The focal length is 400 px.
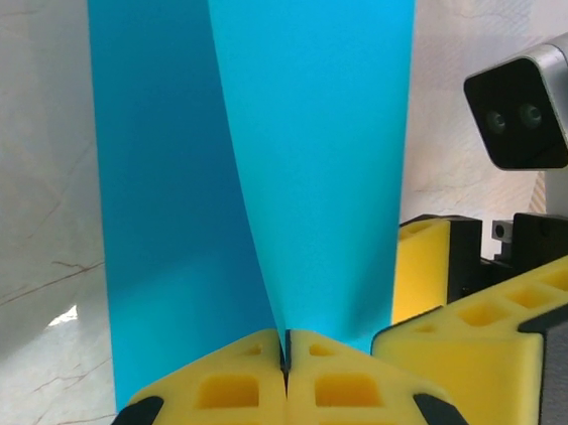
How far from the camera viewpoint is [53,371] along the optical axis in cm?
9.4

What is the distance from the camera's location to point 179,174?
10.1 centimetres

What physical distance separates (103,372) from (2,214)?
0.166 feet

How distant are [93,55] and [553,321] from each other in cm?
11.4

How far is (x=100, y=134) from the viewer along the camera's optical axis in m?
0.087

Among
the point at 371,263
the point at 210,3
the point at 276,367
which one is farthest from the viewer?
the point at 371,263

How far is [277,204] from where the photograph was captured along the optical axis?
11.0cm

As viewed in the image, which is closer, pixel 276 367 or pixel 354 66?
pixel 276 367

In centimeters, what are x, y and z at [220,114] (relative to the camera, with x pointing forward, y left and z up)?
(10.2, 1.6, 2.5)

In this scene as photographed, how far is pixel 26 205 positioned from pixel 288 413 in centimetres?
6.5

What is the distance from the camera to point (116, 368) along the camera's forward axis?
10.7cm

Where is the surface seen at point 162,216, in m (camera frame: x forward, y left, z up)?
(0.101, 0.031, -0.001)

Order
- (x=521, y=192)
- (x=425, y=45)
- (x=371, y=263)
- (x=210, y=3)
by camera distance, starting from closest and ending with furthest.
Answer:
(x=210, y=3) → (x=371, y=263) → (x=425, y=45) → (x=521, y=192)

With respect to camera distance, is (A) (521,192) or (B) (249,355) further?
(A) (521,192)

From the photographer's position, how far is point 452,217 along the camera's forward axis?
0.179 metres

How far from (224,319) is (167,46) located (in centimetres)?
7.9

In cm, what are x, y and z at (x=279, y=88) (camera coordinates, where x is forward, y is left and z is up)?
(10.3, 0.1, 3.3)

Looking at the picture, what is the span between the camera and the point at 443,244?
16.9cm

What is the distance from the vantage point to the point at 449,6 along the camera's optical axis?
198mm

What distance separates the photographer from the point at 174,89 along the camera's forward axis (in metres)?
0.093

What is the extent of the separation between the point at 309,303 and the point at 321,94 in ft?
0.199

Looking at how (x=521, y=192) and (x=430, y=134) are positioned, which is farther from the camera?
(x=521, y=192)

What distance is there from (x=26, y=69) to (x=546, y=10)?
0.415 meters
